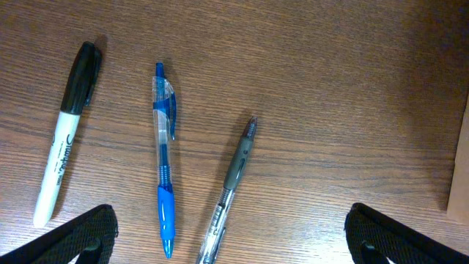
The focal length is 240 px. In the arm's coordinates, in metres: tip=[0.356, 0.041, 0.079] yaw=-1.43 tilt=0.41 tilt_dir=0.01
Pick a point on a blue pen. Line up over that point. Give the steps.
Blue pen: pixel (163, 92)
Where the gripper would land: (227, 172)
Error right in the image ≈ -0.046 m
Error up in the image ≈ 0.058 m
Image right, in the arm's axes = (cos(yaw), sin(yaw)) = (cos(-1.43), sin(-1.43)) = (0.140, -0.990)
Image up, in the arm's axes = (-sin(yaw), cos(yaw)) = (0.990, 0.140)
Move = error right × image right + error up × image up = -0.046 × (0.140, -0.990) + 0.058 × (0.990, 0.140) = (0.051, 0.054) m
New position = tip + move = (0.356, 0.041) + (0.051, 0.054) = (0.407, 0.095) m
Length of the move = √(0.051² + 0.054²) = 0.074 m
Lined up before moving (within 0.02 m)? 0.074 ≥ 0.02, so no
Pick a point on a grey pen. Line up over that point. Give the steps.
Grey pen: pixel (217, 229)
Where the gripper would land: (227, 172)
Error right in the image ≈ -0.007 m
Error up in the image ≈ -0.043 m
Image right, in the arm's axes = (cos(yaw), sin(yaw)) = (cos(-1.43), sin(-1.43)) = (0.140, -0.990)
Image up, in the arm's axes = (-sin(yaw), cos(yaw)) = (0.990, 0.140)
Move = error right × image right + error up × image up = -0.007 × (0.140, -0.990) + (-0.043) × (0.990, 0.140) = (-0.044, 0.001) m
New position = tip + move = (0.356, 0.041) + (-0.044, 0.001) = (0.312, 0.042) m
Length of the move = √((-0.044)² + 0.001²) = 0.044 m
Lined up before moving (within 0.02 m)? 0.044 ≥ 0.02, so no
